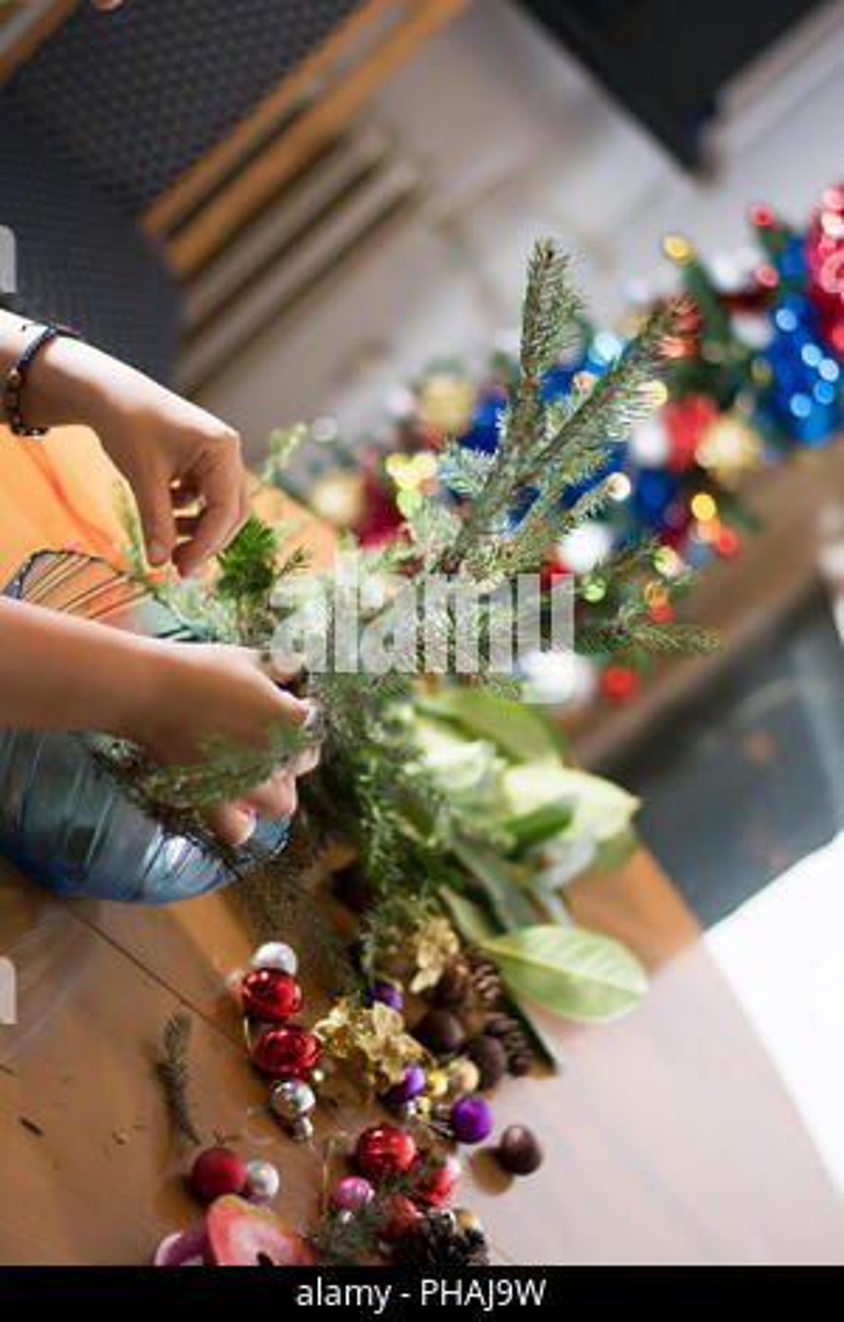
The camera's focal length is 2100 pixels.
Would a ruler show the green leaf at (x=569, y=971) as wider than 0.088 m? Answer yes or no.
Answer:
no
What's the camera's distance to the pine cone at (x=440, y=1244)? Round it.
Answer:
91 cm
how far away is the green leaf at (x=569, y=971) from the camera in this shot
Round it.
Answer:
114 cm
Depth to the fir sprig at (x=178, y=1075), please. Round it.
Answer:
89 cm
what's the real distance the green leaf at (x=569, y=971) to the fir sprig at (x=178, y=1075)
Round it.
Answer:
31 cm
